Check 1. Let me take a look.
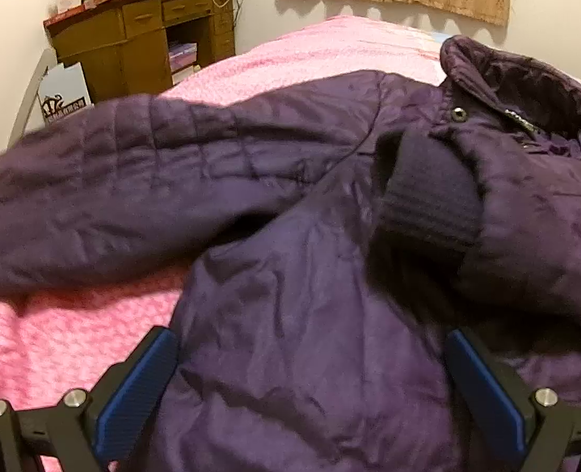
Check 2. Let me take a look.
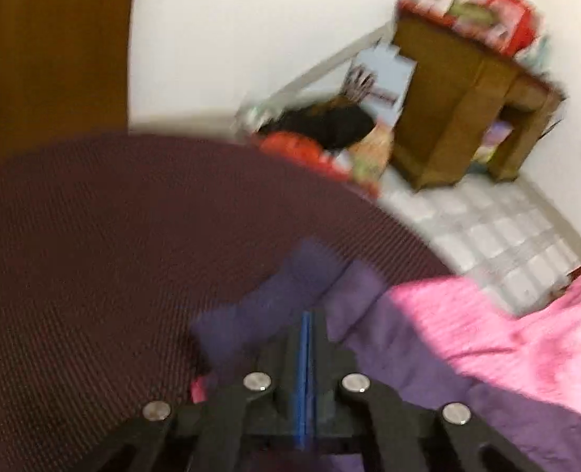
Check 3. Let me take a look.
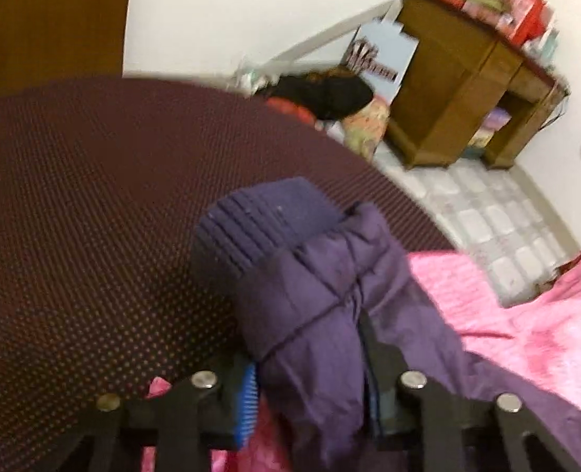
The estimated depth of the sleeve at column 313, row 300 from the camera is 9.6 cm.
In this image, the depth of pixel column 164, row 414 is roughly 6.5 cm.
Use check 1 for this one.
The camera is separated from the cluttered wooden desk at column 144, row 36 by 109.0 cm.
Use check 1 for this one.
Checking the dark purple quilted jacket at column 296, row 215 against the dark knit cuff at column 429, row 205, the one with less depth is the dark knit cuff.
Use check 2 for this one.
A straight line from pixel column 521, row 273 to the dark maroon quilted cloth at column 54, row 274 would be 158.8 cm long.
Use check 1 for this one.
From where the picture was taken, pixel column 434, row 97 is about 23.4 cm away.
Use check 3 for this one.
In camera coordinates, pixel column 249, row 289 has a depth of 9.9 cm.
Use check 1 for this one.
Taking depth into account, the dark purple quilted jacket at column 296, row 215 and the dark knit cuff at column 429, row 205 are 5.9 cm apart.
